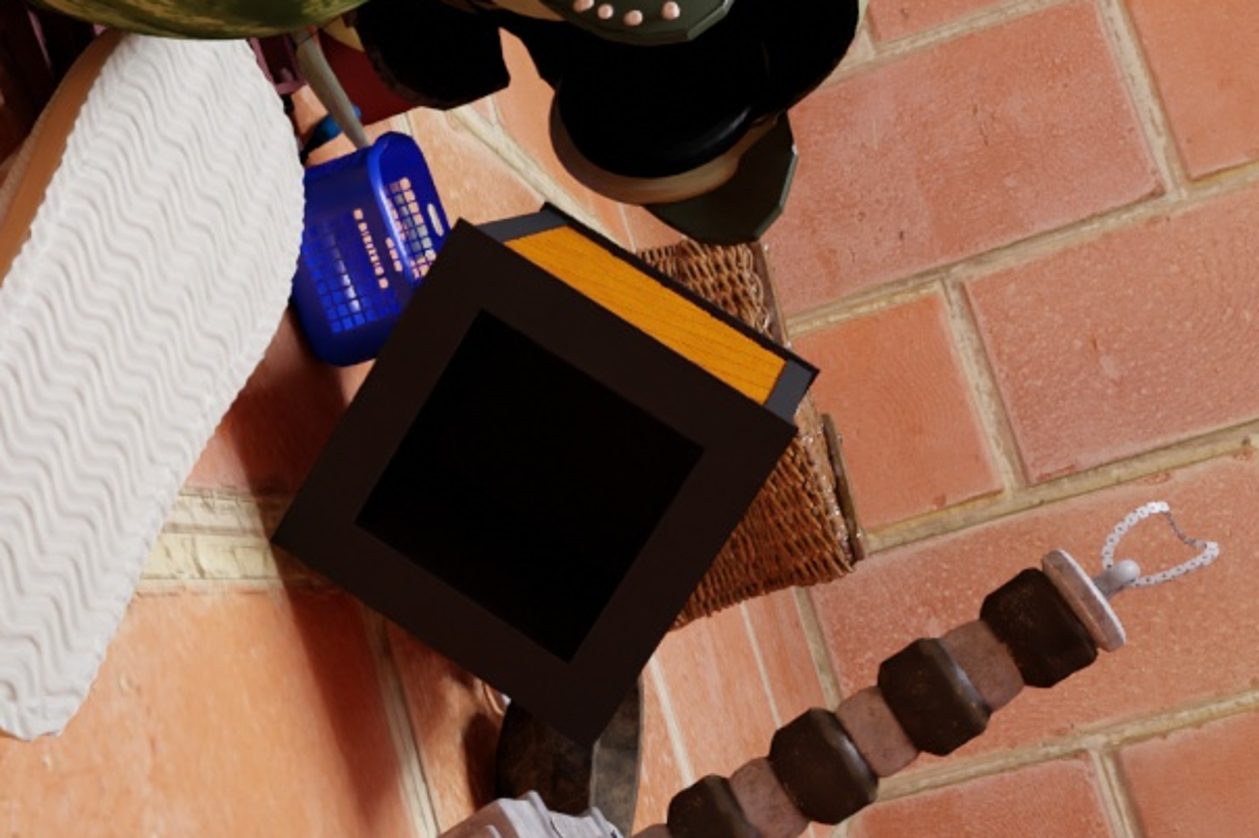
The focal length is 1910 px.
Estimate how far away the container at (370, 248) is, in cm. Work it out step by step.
Edge pixels: (383, 133), (359, 365)
Real size ~ 10.4 cm
Size in the image = sqrt((383 - 359)**2 + (365 - 133)**2) = 233 px
Depth = focal length * real size / size in the image = 1910 * 10.4 / 233 = 85.3 cm
